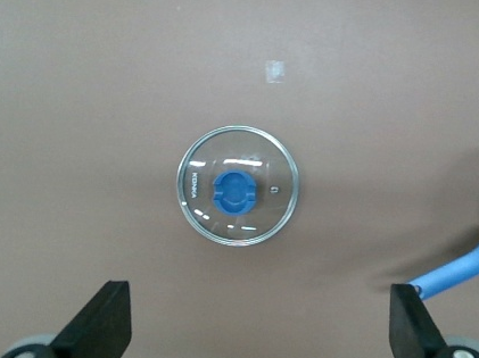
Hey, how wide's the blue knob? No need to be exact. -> 54 mm.
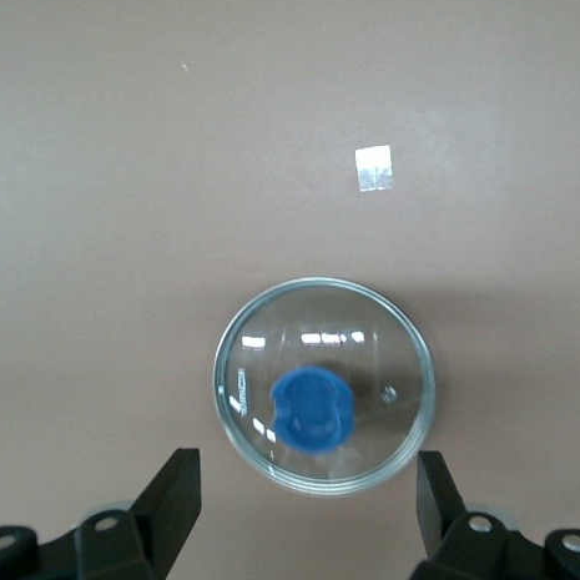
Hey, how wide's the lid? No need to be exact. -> 171 mm.
